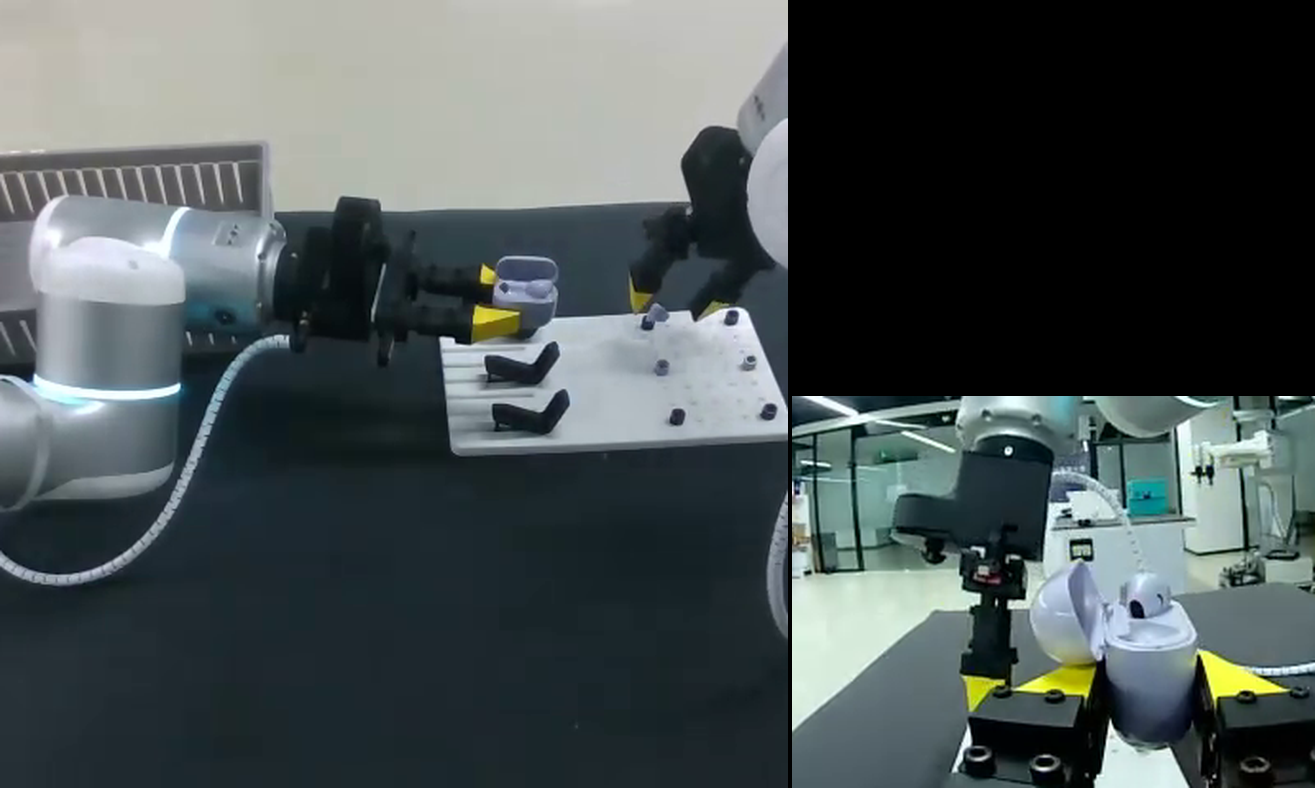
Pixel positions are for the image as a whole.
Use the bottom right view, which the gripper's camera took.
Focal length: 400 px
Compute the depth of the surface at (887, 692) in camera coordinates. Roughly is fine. 17in or so.
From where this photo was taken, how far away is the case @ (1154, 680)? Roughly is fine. It's roughly 4in from the lens.
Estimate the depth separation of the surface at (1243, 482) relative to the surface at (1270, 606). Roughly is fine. Estimated 129in.
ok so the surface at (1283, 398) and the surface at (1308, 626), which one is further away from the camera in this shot The surface at (1283, 398) is the farther one.
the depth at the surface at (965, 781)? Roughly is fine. I'd say 3in.
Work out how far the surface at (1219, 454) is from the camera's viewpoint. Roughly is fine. Depth: 112in.
